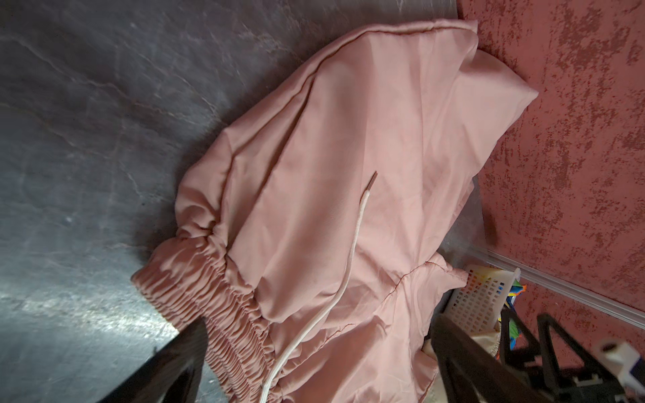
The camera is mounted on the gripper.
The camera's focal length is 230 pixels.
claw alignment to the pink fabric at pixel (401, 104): right 8 cm, up 7 cm
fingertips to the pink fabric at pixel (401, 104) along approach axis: 17 cm
